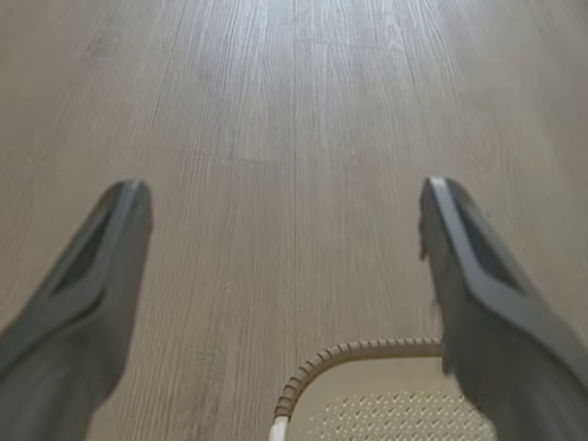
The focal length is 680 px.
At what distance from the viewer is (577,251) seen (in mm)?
797

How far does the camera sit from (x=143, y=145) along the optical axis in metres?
0.844

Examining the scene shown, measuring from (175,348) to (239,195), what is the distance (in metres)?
0.215

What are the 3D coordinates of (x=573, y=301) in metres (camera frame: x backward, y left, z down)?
(-0.743, -0.299, 0.085)

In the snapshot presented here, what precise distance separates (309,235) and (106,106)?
0.338 meters

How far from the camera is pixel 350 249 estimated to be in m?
0.760

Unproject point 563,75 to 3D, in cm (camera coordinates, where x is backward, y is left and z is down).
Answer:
(-108.1, -44.0, -23.6)

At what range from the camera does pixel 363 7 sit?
1.175 metres

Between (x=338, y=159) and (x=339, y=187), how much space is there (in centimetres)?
5.4

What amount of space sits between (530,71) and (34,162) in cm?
76.7

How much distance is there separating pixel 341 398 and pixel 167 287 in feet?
0.868

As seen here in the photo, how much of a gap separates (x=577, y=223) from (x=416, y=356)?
43.9cm

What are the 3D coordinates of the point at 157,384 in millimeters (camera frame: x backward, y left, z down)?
(-623, 120, 142)

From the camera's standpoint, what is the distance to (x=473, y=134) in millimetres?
939

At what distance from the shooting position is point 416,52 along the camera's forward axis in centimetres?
108.7

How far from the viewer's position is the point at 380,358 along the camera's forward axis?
0.484m

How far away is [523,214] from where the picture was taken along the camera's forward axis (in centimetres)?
83.2

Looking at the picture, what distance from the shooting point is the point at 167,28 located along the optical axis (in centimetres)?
105.0
